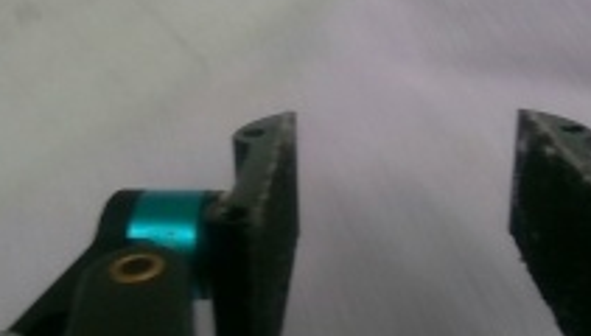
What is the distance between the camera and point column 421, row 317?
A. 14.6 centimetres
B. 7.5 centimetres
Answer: A
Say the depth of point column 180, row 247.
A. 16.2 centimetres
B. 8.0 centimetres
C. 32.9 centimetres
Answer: B
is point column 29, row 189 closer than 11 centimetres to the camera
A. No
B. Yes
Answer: A
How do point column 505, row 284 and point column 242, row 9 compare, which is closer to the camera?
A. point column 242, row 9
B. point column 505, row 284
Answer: B
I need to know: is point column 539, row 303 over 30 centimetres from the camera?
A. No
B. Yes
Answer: A
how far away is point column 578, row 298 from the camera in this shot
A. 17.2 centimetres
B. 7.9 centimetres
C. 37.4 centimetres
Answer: B
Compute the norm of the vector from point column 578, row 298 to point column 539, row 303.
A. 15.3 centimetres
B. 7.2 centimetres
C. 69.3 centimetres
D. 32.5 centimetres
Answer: B
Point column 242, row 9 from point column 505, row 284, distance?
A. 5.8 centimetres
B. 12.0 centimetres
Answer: B
